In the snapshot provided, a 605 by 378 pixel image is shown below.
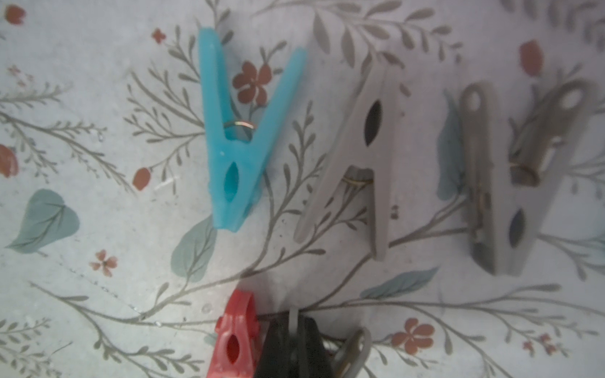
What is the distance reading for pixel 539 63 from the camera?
0.255 feet

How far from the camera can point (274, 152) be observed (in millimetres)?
84

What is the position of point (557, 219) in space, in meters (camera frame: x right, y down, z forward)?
(0.087, 0.010, 0.087)

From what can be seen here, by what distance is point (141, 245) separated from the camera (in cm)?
9.1

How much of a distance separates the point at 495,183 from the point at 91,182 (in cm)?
13.5

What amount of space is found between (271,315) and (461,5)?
11.6cm

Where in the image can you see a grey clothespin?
(353, 352)

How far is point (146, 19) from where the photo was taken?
0.250 ft

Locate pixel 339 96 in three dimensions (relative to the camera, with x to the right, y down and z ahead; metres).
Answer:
(0.012, -0.028, 0.080)

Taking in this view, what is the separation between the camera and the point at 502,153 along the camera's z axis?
0.072 metres

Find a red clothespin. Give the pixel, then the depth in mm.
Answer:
[233, 347], 86 mm

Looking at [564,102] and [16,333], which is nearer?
[564,102]

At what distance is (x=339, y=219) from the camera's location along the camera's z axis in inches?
3.47

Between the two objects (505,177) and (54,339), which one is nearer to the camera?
(505,177)

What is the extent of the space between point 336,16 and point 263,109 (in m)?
0.034

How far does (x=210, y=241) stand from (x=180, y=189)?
0.021 metres

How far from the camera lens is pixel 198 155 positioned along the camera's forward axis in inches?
3.32

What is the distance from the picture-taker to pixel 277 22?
76mm
